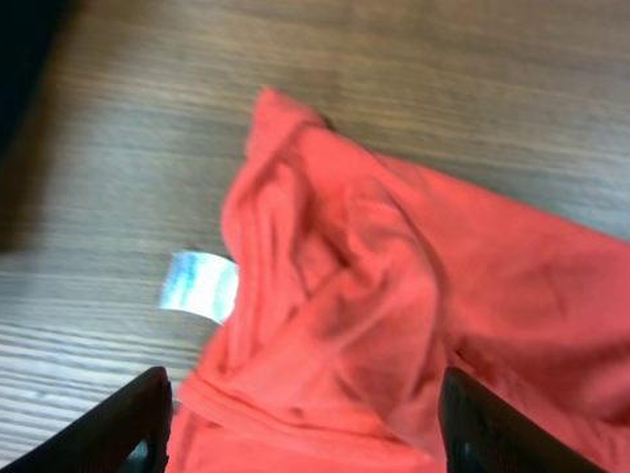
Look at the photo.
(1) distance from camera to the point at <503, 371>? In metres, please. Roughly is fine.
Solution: 0.22
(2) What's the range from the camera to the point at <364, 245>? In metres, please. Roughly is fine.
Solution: 0.20
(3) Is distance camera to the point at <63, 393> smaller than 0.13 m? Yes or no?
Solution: No.
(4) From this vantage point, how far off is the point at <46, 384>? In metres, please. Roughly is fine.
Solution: 0.23
